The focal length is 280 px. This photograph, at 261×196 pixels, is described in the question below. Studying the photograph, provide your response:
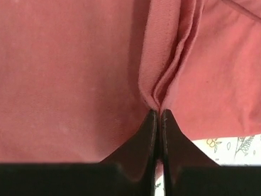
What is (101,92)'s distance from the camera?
167 millimetres

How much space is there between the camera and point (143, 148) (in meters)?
0.09

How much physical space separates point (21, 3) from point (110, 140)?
0.09m

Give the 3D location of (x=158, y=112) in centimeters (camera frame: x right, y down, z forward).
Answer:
(1.4, 0.7, 14.1)

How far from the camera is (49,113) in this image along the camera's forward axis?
0.535ft

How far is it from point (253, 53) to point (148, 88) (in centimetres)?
10.4

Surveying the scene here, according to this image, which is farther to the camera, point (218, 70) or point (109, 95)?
point (218, 70)

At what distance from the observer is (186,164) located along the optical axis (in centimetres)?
7.9

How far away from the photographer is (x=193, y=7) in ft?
0.49

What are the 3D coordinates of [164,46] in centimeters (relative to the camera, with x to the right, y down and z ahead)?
(1.8, -2.7, 14.6)

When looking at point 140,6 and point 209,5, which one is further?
point 209,5

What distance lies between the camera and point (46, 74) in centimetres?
15.9

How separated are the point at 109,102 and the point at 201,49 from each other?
2.92 inches

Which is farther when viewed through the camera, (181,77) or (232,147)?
(232,147)

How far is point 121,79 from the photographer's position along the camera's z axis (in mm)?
168

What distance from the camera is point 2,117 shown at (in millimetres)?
159

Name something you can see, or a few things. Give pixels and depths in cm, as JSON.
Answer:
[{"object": "shirt", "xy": [42, 27], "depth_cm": 15.3}]
